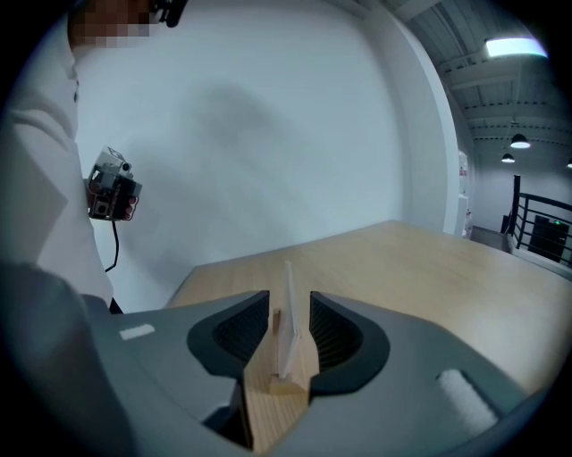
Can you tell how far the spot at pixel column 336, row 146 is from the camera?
Approx. 19.5 inches

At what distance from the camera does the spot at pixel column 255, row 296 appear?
Approx. 3.7 inches

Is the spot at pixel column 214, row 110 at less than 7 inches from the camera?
No

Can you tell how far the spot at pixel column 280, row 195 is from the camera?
Approx. 18.9 inches

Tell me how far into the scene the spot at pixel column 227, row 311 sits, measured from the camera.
Approx. 2.6 inches

